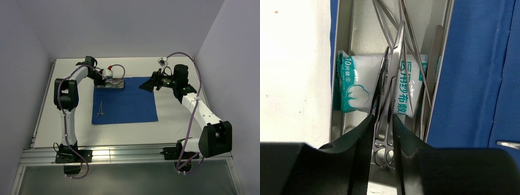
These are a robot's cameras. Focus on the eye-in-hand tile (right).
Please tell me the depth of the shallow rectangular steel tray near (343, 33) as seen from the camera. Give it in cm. Approximately 14.7cm.
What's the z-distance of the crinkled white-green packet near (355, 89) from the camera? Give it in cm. Maybe 14.0cm.
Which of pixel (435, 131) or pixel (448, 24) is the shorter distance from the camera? Pixel (448, 24), by the look of it.
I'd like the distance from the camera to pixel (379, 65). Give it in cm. Pixel (379, 65) sits about 13.8cm away.
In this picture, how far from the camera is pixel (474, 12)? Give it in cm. About 13.8cm.
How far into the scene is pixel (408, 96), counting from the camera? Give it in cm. I'd say 14.2cm.
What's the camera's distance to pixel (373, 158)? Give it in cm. About 17.0cm from the camera.
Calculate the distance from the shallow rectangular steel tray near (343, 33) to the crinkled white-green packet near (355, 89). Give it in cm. Somewhere around 5.5cm.
